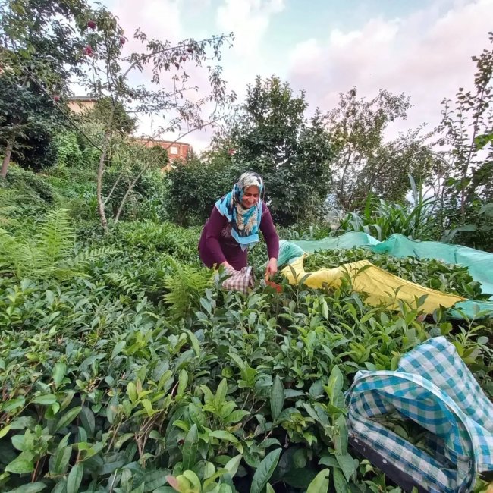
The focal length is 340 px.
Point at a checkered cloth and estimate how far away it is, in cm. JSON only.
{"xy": [239, 280], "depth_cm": 297.6}
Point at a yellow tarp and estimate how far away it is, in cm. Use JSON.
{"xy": [372, 284], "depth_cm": 281.8}
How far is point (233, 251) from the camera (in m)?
4.377
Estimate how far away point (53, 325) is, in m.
2.165
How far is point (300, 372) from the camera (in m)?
1.847
